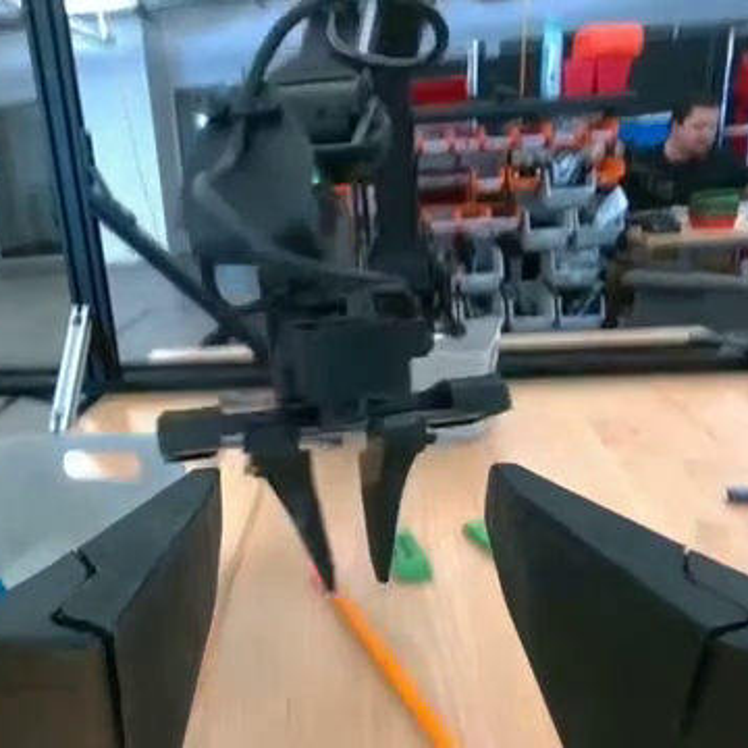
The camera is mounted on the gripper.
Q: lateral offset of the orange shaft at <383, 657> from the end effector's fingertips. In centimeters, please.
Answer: right: 3.8
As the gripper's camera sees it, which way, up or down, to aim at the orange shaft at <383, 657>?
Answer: down
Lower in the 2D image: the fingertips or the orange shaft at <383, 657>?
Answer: the orange shaft at <383, 657>
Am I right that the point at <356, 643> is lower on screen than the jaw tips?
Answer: yes
